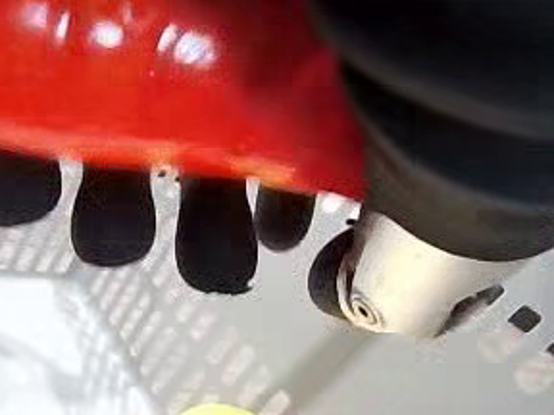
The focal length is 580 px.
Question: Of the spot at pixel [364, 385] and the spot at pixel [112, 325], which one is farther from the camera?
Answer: spot at pixel [112, 325]

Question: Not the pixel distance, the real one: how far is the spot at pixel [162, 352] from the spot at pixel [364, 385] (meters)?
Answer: 0.121

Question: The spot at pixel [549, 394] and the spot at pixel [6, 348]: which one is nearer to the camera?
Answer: spot at pixel [549, 394]

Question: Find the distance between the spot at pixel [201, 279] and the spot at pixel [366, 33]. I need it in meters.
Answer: 0.075

